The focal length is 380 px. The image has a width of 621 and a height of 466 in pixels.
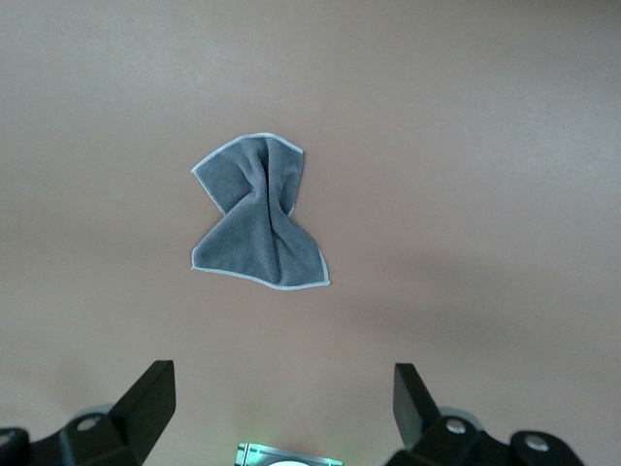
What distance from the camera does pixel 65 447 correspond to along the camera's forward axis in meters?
0.097

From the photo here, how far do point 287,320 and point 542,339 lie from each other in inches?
16.71

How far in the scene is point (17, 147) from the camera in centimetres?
55.9

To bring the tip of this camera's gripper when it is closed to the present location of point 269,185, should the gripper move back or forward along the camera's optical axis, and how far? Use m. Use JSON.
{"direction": "forward", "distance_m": 0.388}

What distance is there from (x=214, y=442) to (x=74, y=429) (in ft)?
2.191

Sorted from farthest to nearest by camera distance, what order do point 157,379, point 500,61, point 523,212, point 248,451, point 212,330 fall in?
point 248,451
point 212,330
point 523,212
point 500,61
point 157,379

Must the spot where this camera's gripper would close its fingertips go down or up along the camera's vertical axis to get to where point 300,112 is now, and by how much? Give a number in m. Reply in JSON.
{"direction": "up", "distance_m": 0.236}

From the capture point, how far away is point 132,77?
534mm

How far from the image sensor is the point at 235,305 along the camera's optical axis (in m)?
0.613

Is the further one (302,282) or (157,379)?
(302,282)

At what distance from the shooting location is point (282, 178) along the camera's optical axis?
553 mm

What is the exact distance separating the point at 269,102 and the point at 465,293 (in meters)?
0.424

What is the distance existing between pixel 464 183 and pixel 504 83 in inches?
5.78

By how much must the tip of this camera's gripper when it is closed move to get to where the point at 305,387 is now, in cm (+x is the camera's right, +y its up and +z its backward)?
(-0.3, -20.5, -48.3)

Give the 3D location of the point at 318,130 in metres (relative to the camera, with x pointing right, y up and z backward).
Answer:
(0.008, 0.151, -0.547)

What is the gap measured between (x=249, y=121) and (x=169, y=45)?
0.152m

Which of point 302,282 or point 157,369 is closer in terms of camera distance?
point 157,369

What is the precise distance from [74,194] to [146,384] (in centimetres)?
55.6

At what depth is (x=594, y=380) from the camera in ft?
2.083

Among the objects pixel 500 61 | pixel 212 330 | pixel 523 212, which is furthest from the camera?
pixel 212 330

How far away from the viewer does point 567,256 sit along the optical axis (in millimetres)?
585

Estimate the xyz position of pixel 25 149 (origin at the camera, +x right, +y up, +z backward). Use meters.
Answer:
(-0.432, 0.129, -0.560)

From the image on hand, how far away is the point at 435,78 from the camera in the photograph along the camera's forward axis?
52.7 centimetres

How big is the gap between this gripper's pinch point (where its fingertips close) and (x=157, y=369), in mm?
54

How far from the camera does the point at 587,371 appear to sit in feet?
2.070

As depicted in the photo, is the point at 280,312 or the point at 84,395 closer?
the point at 280,312

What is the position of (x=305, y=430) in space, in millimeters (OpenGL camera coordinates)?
(-14, -350, -667)
